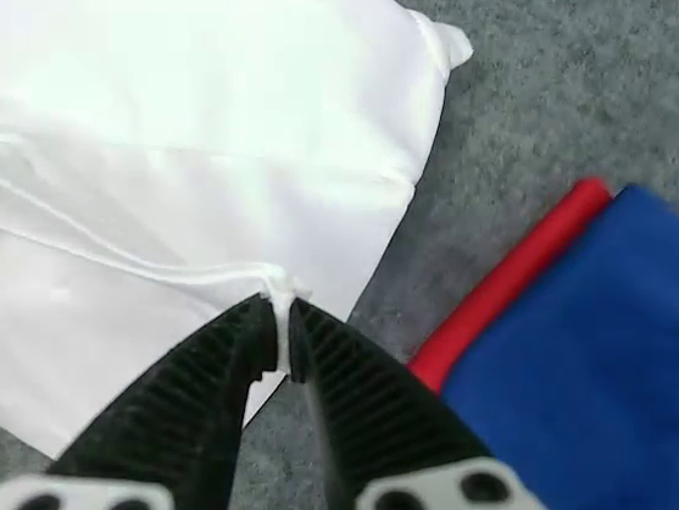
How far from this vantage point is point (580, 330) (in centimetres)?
24.0

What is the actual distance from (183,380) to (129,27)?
0.164 m

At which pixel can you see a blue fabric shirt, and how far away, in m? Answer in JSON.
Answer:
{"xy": [593, 369], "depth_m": 0.241}

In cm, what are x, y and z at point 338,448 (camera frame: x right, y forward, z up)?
(0.0, 8.9, -3.1)

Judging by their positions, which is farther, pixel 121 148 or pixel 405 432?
pixel 121 148

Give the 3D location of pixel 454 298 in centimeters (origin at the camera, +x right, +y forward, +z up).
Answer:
(5.4, 26.4, -2.0)

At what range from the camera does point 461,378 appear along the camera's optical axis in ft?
0.760

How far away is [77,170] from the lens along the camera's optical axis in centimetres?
20.5

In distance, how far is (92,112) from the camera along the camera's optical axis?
0.679ft

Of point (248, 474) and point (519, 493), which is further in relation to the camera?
point (248, 474)

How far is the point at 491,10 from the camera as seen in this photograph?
25.2 centimetres

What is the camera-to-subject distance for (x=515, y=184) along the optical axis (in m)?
0.265

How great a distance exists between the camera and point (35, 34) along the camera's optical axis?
205 millimetres

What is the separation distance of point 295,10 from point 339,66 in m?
0.029

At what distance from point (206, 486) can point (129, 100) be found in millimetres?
167

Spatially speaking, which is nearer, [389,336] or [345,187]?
[345,187]

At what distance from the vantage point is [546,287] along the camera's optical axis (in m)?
0.244

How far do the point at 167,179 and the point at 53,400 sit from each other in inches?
3.71
